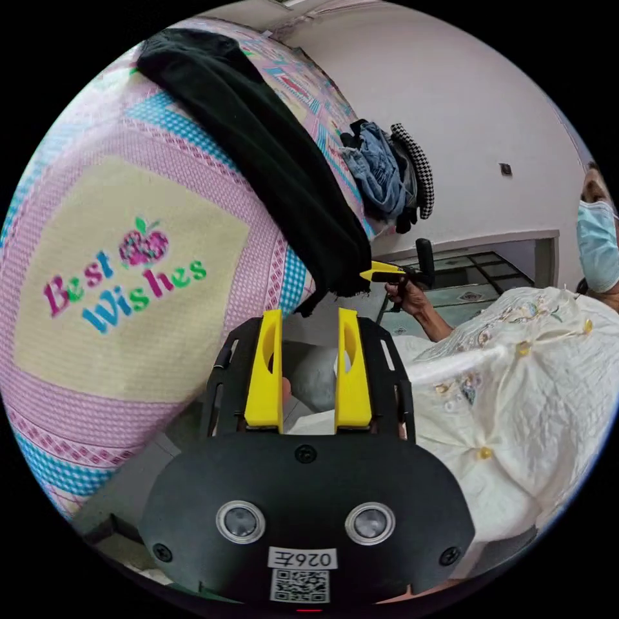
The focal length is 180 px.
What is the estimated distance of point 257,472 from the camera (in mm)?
40

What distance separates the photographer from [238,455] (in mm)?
43

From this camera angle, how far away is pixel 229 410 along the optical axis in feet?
0.209

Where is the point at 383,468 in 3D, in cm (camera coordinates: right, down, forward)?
(2.1, 4.6, 4.1)

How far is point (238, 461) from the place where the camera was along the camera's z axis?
0.137 ft

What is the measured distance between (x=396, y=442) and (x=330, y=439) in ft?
0.073

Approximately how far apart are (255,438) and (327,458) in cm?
2.4

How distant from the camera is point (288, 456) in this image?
0.045 metres

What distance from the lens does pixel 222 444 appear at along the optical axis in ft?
0.150

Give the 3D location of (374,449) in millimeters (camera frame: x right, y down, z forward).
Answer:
(19, 42, 46)

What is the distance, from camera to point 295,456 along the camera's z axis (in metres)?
0.045

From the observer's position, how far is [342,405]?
67mm

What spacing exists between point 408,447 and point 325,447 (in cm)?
2.8

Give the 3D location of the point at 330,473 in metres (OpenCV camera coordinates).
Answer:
(0.005, 0.046, 0.040)

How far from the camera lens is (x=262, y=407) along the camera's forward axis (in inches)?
2.58
